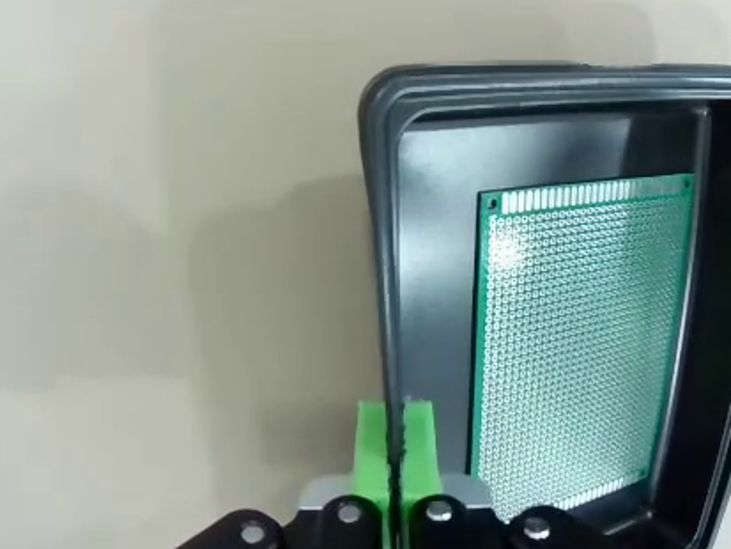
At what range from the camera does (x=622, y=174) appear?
173 millimetres

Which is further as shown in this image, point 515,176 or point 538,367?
point 538,367

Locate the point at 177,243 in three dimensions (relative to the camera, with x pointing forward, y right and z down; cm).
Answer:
(16.3, -4.9, -0.8)

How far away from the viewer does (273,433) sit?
190mm

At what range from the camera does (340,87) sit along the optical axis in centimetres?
16.1

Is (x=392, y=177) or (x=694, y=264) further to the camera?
(x=694, y=264)

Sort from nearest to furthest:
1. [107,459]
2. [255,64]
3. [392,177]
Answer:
1. [392,177]
2. [255,64]
3. [107,459]

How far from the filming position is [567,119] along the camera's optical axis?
16.1 centimetres

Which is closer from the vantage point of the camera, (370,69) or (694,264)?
(370,69)

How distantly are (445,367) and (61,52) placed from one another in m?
0.131

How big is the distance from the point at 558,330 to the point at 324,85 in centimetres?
9.7

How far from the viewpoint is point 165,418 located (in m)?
0.178

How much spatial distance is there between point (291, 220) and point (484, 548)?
3.87 inches

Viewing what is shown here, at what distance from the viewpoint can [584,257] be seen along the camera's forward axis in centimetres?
17.8

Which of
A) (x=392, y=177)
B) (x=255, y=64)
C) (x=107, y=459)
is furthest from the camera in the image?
(x=107, y=459)

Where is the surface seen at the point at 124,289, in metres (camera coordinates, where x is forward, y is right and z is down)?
(0.162, -0.064, 0.004)

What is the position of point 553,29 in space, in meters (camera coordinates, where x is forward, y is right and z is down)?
(0.172, 0.054, -0.071)

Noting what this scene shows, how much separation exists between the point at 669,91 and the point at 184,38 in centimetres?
11.9

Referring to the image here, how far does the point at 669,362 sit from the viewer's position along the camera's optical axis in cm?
20.3

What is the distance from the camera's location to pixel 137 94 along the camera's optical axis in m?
0.147

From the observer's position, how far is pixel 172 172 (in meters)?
0.156

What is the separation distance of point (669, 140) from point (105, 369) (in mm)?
177

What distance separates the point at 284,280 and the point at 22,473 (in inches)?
4.02
